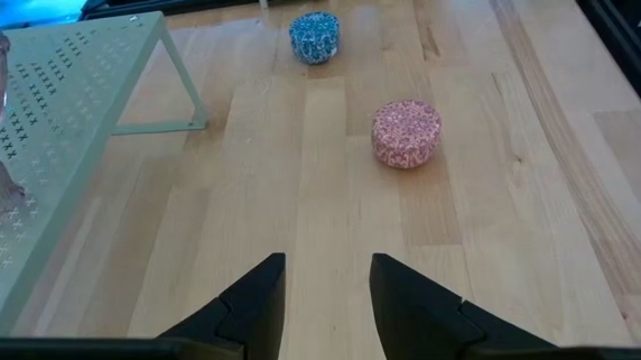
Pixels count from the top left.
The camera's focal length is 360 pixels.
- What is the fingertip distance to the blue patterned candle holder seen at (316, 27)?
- It's 415 mm.
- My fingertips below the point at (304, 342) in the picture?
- No.
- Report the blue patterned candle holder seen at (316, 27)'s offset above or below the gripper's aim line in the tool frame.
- Go 110 mm up.
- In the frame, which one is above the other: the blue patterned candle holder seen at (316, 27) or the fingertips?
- The blue patterned candle holder seen at (316, 27) appears above the fingertips in the frame.
